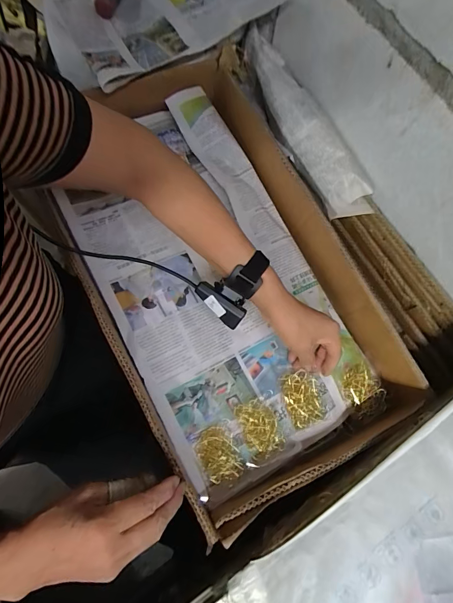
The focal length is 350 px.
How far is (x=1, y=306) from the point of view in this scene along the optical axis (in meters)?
0.296

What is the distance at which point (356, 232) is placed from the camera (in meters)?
0.573

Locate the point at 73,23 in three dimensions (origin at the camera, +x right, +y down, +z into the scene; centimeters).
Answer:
(-22.1, -40.3, 50.5)

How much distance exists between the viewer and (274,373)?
1.564 feet

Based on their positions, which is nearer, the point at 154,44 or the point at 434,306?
the point at 154,44

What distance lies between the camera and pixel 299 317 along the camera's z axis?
1.334ft

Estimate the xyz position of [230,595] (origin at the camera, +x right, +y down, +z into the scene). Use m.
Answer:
(0.004, 0.280, 0.331)

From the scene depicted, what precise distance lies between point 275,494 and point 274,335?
196 mm

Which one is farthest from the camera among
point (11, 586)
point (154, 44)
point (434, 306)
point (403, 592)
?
point (434, 306)

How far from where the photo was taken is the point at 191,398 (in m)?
0.448

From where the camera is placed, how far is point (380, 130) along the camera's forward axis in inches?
20.08

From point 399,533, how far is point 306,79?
0.622 metres

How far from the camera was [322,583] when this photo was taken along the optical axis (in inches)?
13.24

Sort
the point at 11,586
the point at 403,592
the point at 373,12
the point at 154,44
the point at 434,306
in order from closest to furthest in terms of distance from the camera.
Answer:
1. the point at 11,586
2. the point at 403,592
3. the point at 373,12
4. the point at 154,44
5. the point at 434,306

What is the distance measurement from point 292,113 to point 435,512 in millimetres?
559

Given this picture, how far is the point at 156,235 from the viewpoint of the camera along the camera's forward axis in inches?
19.72

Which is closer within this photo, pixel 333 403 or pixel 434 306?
pixel 333 403

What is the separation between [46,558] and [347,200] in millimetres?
570

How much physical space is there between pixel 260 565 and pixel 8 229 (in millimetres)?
380

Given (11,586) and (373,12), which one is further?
(373,12)

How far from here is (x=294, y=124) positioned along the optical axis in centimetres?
54.9

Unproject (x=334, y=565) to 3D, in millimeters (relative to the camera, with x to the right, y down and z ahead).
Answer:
(106, 259, 341)

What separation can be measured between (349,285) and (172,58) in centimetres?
39.7
